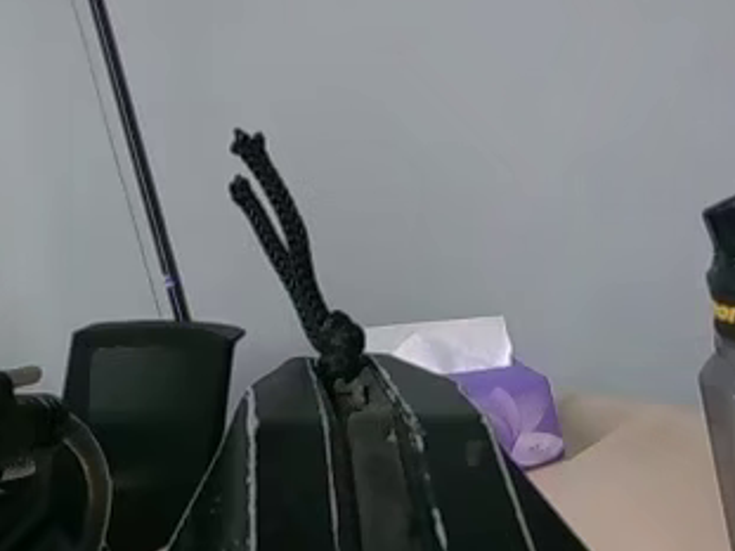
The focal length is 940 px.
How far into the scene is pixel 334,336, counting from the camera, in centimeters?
about 9.2 cm

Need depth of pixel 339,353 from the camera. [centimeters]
about 9.0 cm

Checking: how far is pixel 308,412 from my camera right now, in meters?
about 0.080 m

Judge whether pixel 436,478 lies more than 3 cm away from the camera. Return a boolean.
true

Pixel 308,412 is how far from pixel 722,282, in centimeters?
about 32.7 cm

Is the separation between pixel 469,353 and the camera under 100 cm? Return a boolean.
true

